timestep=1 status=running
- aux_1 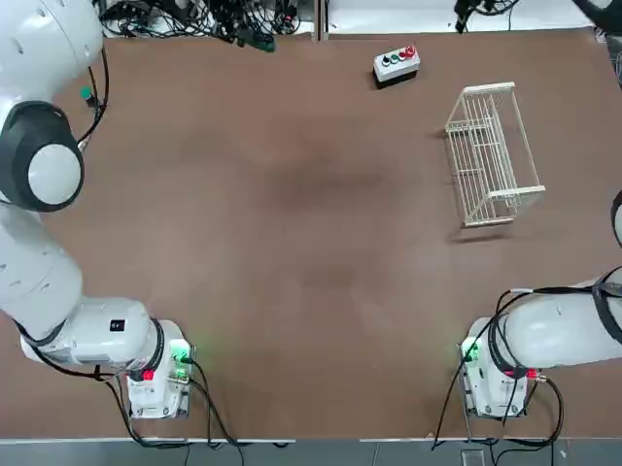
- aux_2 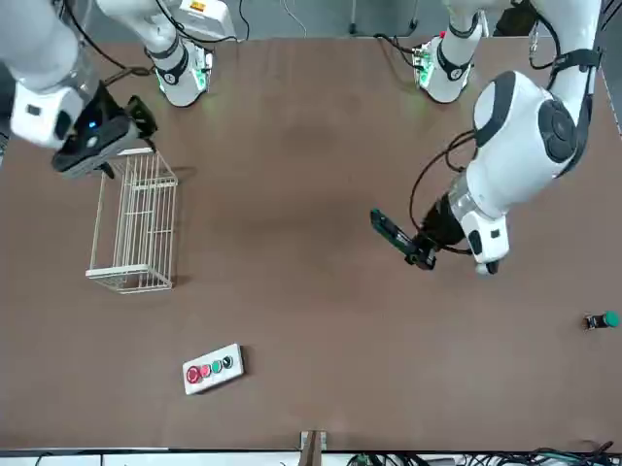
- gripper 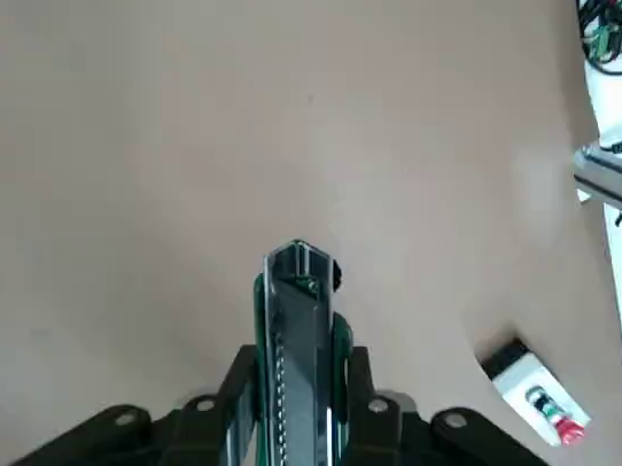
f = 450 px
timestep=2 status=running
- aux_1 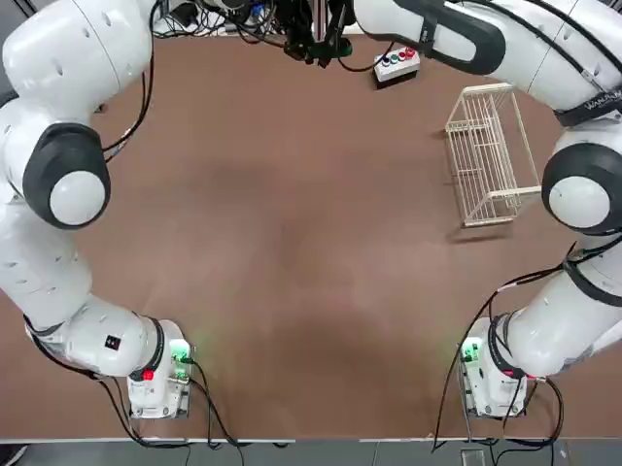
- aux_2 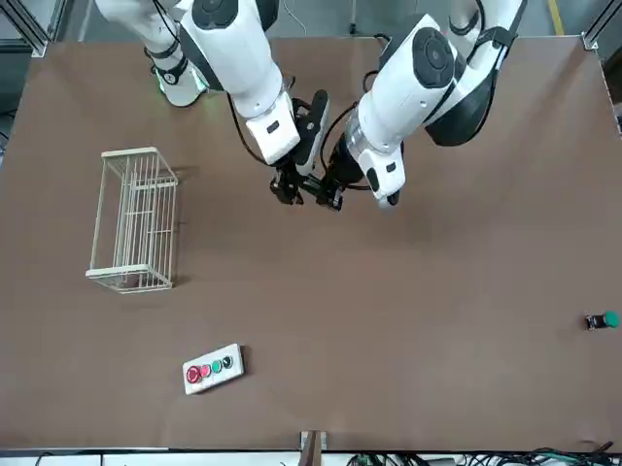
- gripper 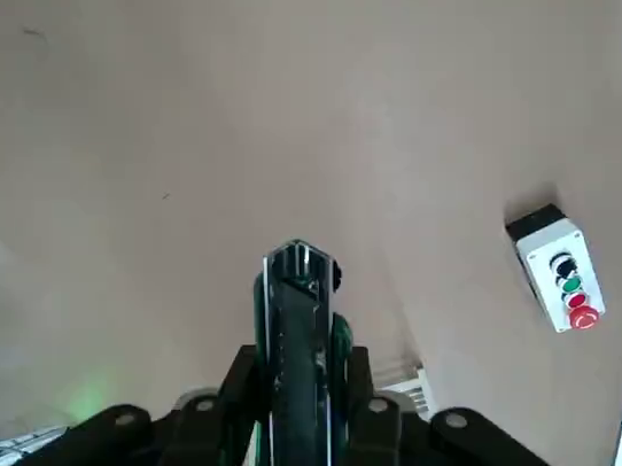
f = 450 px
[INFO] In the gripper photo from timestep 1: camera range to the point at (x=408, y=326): 23 in
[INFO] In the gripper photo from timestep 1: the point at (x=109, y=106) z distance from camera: 17 in
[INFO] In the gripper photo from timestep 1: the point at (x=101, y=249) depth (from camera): 19 in
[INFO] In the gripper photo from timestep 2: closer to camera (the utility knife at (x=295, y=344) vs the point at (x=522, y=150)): The utility knife at (x=295, y=344)
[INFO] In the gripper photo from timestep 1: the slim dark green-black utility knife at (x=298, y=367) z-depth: 6 in
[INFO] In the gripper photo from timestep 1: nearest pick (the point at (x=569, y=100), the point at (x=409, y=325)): The point at (x=569, y=100)
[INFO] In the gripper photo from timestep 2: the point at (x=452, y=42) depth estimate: 18 in
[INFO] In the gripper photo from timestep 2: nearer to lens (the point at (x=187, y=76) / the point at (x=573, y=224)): The point at (x=187, y=76)
